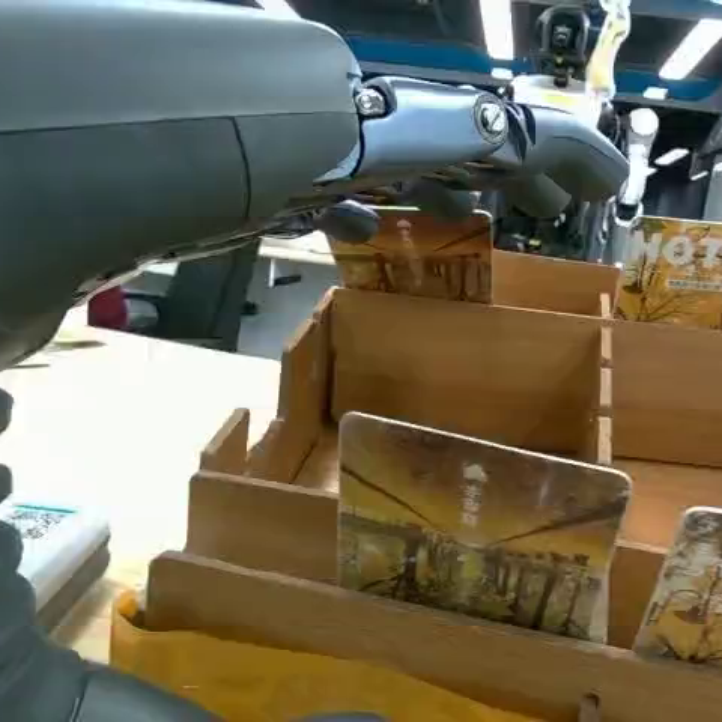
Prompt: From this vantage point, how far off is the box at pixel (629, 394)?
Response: 0.222 metres

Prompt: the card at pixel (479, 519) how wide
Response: 0.051 metres

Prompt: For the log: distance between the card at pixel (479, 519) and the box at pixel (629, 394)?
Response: 0.120 metres

